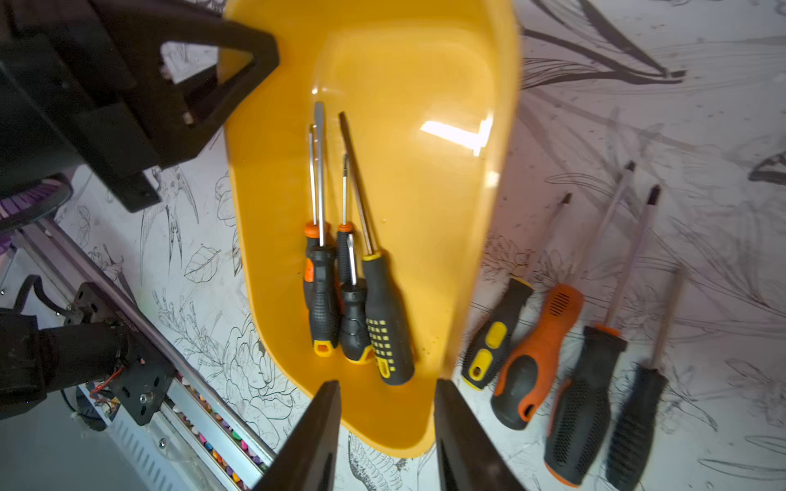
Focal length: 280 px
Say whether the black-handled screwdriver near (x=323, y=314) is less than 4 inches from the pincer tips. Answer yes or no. no
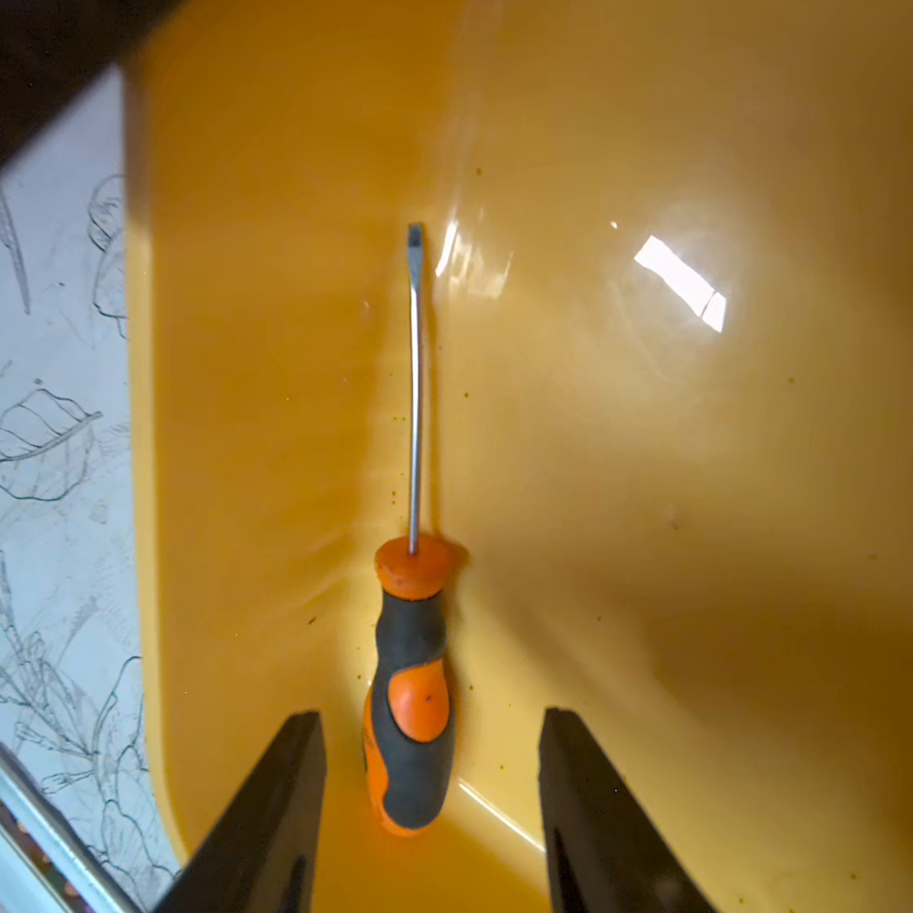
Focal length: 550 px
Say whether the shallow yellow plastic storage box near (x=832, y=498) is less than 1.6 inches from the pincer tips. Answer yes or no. no
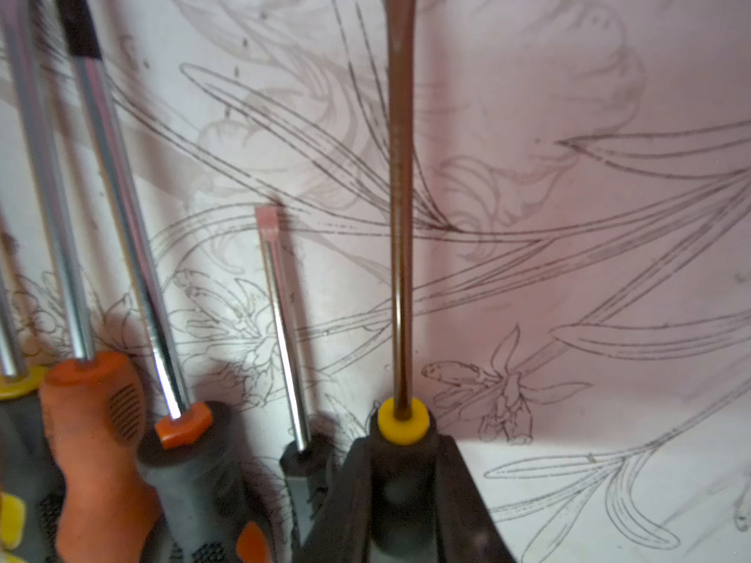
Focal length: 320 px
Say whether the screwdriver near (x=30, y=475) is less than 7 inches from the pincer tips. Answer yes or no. yes
